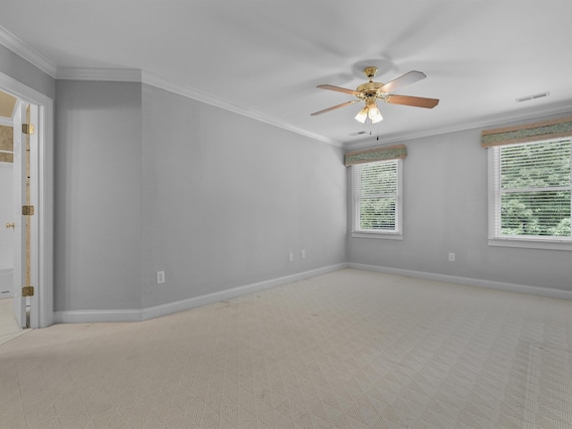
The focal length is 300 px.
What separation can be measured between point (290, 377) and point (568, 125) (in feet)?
15.1

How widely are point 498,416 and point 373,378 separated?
0.68 m

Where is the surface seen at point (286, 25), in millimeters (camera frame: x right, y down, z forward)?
(1, -1455, 2297)

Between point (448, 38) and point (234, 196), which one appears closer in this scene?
point (448, 38)

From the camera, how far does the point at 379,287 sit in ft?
14.6

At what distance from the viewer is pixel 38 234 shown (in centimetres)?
290

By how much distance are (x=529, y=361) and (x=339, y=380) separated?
149 centimetres

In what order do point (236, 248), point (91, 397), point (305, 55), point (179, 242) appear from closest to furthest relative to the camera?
point (91, 397) < point (305, 55) < point (179, 242) < point (236, 248)

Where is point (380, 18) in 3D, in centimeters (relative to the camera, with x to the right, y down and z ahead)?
(70, -145, 220)

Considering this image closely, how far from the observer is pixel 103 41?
2.55 metres

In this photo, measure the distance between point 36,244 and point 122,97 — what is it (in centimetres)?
167

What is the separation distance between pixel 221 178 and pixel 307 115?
1601 millimetres

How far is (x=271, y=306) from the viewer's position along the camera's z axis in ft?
11.7

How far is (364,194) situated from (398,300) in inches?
104

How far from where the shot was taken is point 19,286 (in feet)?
9.67

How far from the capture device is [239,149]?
4.08m

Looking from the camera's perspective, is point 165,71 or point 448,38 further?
point 165,71

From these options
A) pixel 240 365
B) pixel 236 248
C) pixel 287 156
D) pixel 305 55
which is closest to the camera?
pixel 240 365

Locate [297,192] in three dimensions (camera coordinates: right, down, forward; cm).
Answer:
(19, -37, 501)

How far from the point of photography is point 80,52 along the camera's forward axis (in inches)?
107

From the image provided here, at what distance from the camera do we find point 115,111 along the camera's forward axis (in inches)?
121

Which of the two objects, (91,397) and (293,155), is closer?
(91,397)

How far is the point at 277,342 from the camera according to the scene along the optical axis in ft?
8.49
